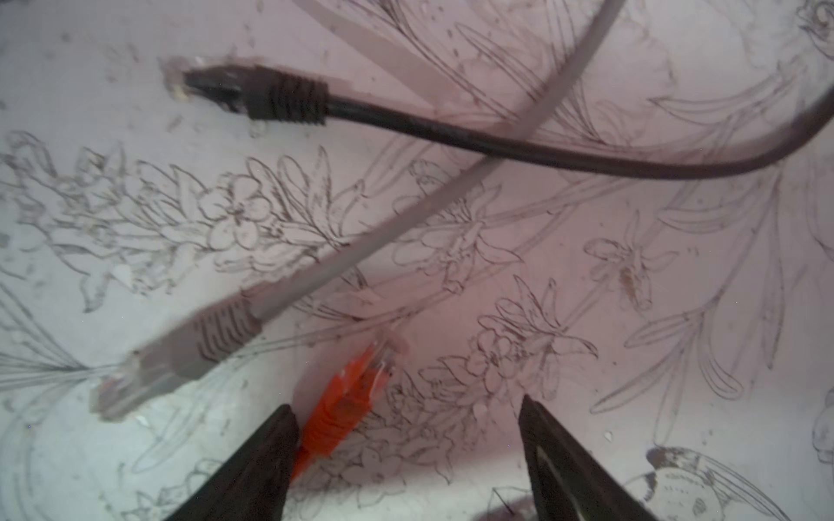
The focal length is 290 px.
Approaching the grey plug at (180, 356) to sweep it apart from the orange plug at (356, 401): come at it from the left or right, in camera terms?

Right.

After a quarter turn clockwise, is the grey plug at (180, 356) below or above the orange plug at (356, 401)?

Above.

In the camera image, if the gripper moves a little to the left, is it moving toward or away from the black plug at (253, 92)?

Toward.

